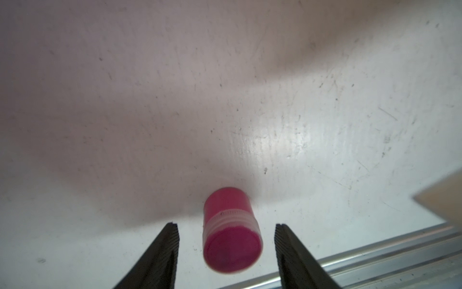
**Question:** How far is the magenta paint can from me, looking through this camera, in mm?
**Answer:** Approx. 84 mm.

**Question:** Tell me how to nudge the arm so it's aiming right at the magenta paint can. [mm]
**Answer:** Left by 0 mm / up by 11 mm.

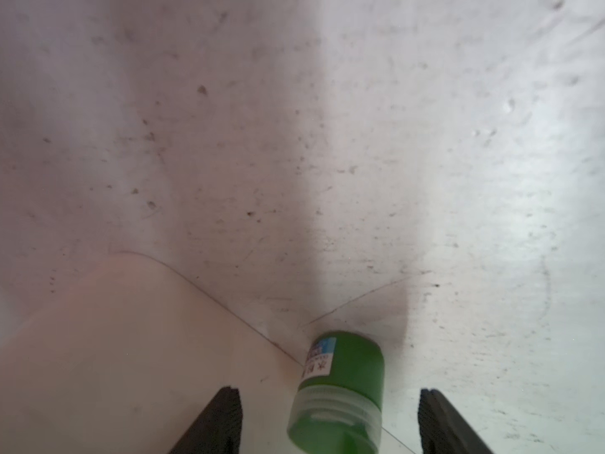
**Question:** How far is the green paint can located at (348,370) from me, looking through this camera, in mm?
**Answer:** Approx. 100 mm.

**Question:** Tell me how to nudge the arm so it's aiming right at the green paint can located at (348,370). [mm]
**Answer:** Right by 3 mm / up by 6 mm.

